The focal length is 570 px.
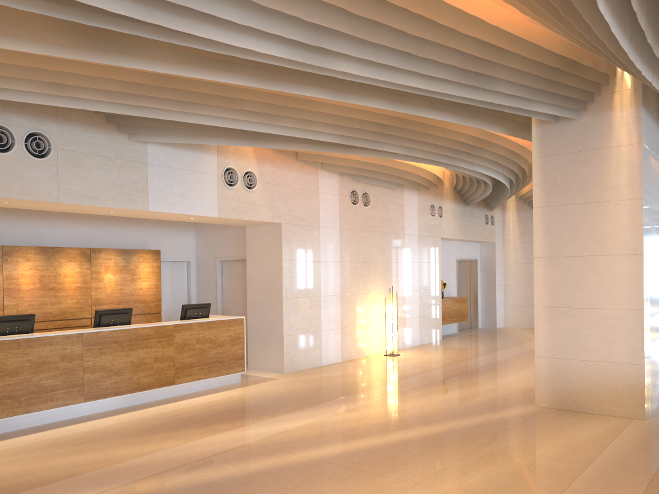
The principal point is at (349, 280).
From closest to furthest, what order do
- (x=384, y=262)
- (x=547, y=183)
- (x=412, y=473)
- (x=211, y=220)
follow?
(x=412, y=473)
(x=547, y=183)
(x=211, y=220)
(x=384, y=262)

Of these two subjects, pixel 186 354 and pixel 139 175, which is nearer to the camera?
pixel 139 175

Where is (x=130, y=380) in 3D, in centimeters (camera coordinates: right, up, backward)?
(-288, -132, -752)

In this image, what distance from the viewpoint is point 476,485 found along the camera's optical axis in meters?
4.55

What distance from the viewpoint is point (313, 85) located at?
5.71 m

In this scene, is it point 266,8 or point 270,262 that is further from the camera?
point 270,262

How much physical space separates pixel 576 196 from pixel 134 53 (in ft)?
16.6

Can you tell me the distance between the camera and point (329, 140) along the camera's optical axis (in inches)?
304

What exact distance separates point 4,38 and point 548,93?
528 cm

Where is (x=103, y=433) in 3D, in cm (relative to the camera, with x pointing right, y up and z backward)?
(-268, -168, -622)

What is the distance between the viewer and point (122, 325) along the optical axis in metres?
7.83

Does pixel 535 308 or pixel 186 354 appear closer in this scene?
pixel 535 308

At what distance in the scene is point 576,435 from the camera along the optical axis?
5.90 metres

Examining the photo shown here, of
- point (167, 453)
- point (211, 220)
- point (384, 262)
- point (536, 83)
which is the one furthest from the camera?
point (384, 262)

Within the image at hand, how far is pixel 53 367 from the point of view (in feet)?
22.0

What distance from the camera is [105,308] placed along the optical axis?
9.60 meters

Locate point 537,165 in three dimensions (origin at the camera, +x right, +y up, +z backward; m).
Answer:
(2.35, 1.43, -7.12)

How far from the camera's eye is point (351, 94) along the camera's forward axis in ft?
19.7

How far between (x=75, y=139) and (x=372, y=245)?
6402mm

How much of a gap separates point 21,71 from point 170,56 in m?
1.73

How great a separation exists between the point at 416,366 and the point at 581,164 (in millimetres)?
4871

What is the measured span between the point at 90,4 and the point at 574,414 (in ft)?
20.7

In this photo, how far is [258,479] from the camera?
475cm
